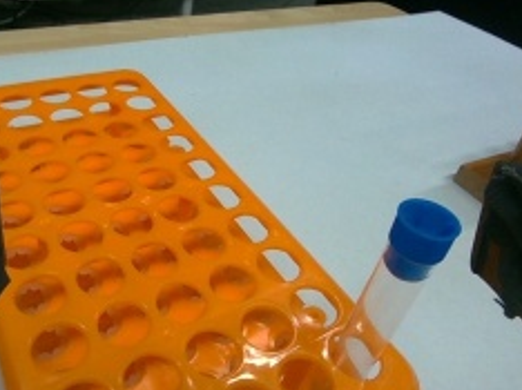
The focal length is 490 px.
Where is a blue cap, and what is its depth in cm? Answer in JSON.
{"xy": [427, 226], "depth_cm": 12.9}
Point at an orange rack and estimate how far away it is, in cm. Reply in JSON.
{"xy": [170, 310], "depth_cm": 18.1}
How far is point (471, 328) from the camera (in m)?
0.243
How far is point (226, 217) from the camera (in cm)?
21.6
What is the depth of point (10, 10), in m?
2.051
